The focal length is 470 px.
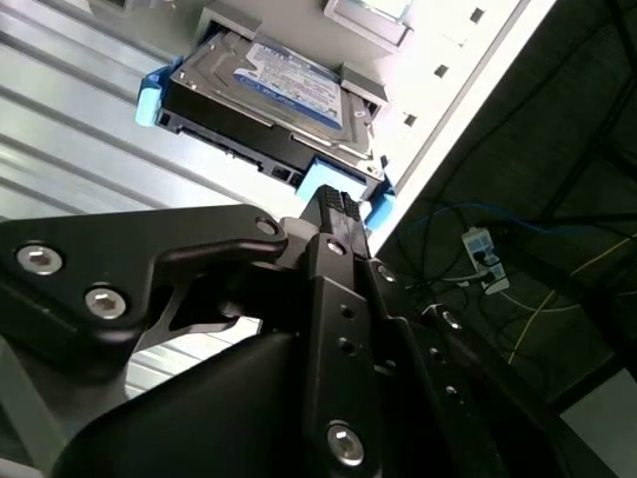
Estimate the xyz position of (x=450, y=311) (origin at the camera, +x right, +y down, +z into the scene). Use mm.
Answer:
(36, 20, 127)

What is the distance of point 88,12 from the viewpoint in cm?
31.6

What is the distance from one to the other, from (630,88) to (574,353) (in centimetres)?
87.0

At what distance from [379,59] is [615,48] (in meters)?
1.048

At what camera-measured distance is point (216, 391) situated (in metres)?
0.071

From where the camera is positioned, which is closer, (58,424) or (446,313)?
(58,424)

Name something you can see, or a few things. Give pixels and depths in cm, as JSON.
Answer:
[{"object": "disk", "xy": [266, 95], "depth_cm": 21.9}]

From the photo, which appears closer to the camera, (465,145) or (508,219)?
(465,145)

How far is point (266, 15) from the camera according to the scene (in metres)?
0.309

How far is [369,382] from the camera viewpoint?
79 millimetres

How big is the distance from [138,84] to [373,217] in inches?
9.13

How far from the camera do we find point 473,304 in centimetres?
147.7

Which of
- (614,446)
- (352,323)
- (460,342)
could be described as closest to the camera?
(352,323)

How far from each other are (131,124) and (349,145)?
0.705 feet

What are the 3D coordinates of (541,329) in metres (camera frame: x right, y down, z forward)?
(0.716, 0.291, 1.514)

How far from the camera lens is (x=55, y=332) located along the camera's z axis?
0.215 feet

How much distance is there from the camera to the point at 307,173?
20.4 centimetres

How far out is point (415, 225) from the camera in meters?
1.357
